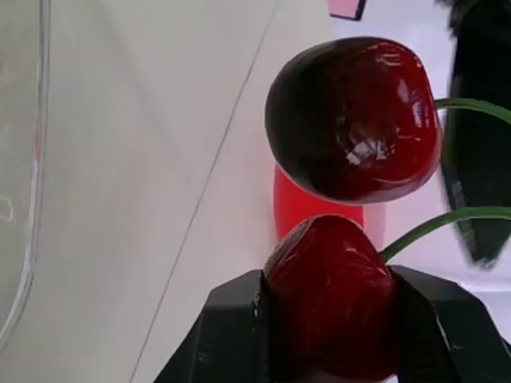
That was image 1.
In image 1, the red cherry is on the right.
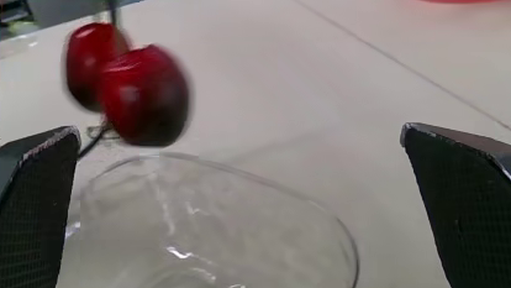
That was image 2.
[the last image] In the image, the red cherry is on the left.
